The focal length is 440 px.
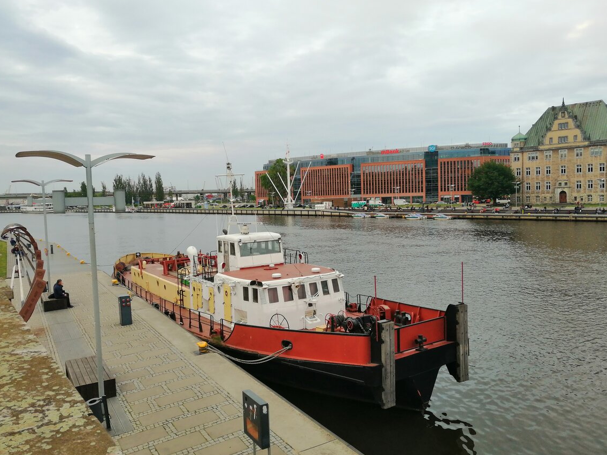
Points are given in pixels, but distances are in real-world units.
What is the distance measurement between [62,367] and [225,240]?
769 centimetres

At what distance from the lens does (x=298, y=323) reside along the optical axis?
53.2 ft

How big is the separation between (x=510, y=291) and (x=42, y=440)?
32.9 meters

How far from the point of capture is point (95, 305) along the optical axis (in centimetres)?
1132

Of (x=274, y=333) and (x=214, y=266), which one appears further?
(x=214, y=266)

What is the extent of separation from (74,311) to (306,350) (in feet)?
46.2

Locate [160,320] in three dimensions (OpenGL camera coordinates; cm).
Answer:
(-637, -415, -1957)

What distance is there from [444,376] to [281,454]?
1144 centimetres

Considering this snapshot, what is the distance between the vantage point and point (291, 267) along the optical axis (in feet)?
59.6

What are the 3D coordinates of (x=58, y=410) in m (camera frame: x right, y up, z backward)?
(-3.04, -2.28, -5.46)

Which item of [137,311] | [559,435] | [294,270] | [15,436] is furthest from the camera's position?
[137,311]

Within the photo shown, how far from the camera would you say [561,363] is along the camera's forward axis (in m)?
19.1

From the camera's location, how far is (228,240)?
19085 millimetres

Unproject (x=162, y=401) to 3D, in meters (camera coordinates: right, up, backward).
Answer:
(-3.76, -4.65, -11.72)

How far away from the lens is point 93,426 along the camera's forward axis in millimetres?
5129

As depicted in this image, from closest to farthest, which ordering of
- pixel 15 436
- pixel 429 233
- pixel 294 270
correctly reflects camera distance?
pixel 15 436
pixel 294 270
pixel 429 233

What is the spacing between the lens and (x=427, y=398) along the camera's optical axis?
14323 mm

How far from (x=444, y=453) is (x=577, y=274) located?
3101 cm

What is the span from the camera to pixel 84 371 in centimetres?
1244

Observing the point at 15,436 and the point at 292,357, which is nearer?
the point at 15,436

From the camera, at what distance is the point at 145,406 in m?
11.5

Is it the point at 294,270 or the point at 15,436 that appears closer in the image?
the point at 15,436

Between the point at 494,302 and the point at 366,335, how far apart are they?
1960cm
